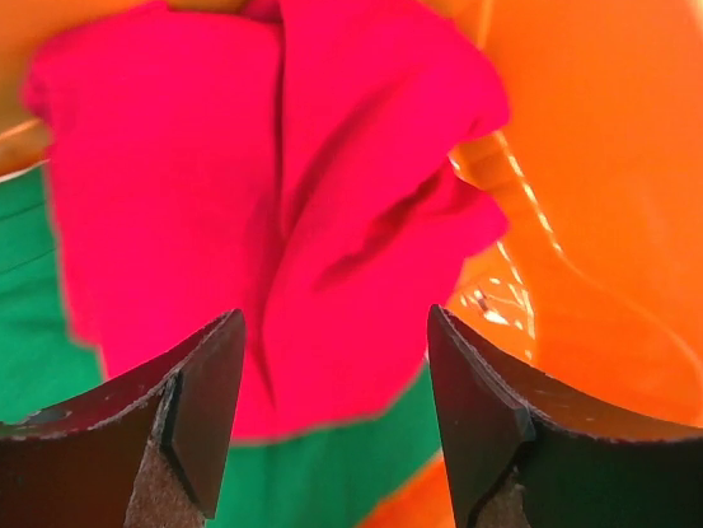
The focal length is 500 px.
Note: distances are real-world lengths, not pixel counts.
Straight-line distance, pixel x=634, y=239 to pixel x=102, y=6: 9 inches.
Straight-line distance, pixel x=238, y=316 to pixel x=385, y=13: 5 inches.
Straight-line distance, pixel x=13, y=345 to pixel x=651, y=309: 10 inches.
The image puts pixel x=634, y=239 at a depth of 8 inches.
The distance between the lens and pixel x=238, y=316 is 6 inches.
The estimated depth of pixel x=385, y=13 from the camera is 8 inches.
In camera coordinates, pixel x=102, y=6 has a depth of 6 inches.
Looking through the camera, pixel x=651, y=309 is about 9 inches away.
